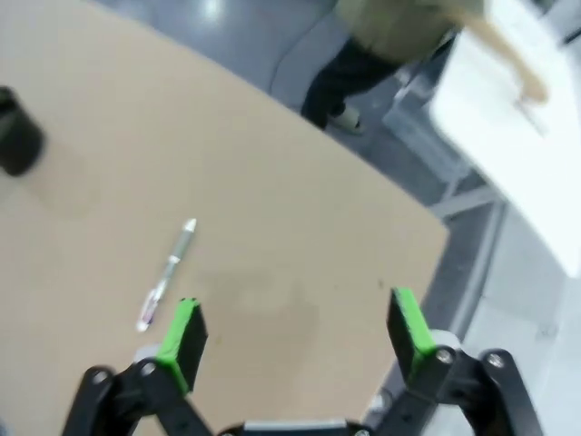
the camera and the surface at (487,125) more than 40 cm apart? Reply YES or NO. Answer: YES
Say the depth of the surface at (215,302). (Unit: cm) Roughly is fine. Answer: 37 cm
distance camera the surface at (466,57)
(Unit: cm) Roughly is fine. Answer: 61 cm
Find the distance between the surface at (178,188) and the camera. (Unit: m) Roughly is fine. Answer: 0.38 m
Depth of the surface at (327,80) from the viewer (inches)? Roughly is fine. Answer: 41 in
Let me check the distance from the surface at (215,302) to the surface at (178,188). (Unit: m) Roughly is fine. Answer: 0.14 m
